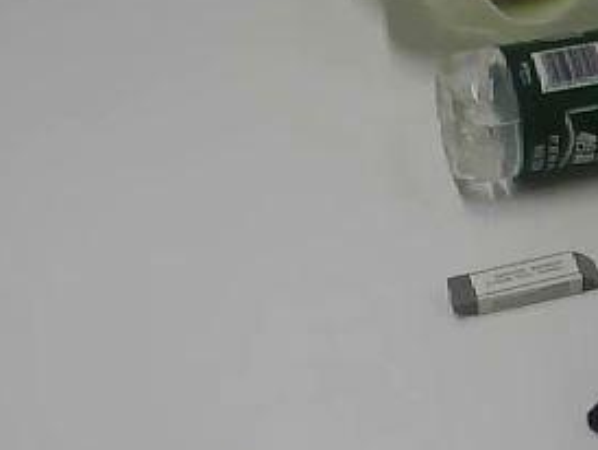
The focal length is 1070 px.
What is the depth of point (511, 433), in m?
0.406
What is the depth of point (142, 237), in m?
0.478
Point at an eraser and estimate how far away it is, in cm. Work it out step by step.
Location: (553, 276)
Edge pixels: (449, 299), (597, 267)
Apparent span = sqrt((597 - 449)^2 + (299 - 267)^2) = 151 px
Actual span: about 6.5 cm
Distance from the camera = focal length * actual span / apparent span = 1070 * 6.5 / 151 = 46.1 cm
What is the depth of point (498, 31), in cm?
54.7
